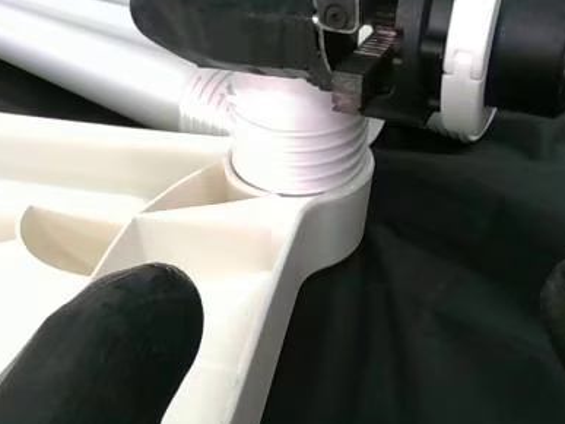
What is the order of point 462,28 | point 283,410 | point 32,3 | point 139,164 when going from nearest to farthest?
point 462,28 < point 283,410 < point 139,164 < point 32,3

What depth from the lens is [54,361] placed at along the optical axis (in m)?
0.068

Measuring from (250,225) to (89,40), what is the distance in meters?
0.163

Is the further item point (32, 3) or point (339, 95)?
point (32, 3)

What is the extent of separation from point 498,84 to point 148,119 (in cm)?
17.6

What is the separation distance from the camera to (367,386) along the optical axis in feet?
0.608

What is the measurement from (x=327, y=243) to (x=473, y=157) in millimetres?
114

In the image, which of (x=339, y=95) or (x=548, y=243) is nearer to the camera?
(x=339, y=95)

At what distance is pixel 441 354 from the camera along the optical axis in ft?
0.640

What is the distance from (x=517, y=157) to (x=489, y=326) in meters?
0.122

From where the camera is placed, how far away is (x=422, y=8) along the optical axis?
14.6 cm

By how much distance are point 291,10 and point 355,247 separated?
0.367 ft

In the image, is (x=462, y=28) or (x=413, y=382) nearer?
(x=462, y=28)

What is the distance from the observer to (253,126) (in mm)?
209

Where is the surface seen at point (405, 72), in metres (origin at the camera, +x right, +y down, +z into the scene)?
(0.032, -0.036, 0.154)

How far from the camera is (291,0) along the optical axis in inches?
5.94

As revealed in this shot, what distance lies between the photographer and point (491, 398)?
0.593 feet

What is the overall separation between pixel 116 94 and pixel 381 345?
17.3 cm

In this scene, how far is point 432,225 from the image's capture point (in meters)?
0.253

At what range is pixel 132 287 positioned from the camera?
8.5 cm

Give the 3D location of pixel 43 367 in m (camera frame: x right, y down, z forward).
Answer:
(-0.026, 0.017, 0.067)

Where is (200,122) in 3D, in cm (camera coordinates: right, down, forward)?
(-3.4, -3.7, 25.3)

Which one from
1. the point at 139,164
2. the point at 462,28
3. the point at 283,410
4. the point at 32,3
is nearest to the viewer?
the point at 462,28
